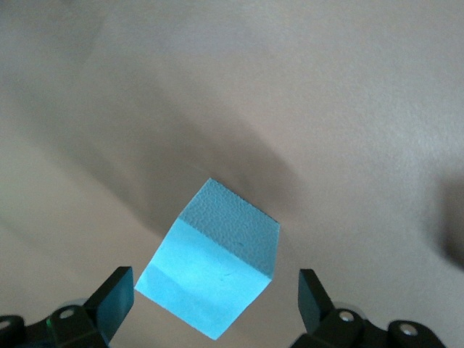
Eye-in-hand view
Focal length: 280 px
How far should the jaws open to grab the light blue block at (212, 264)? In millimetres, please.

57

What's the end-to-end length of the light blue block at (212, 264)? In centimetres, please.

8

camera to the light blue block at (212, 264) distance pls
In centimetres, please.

14

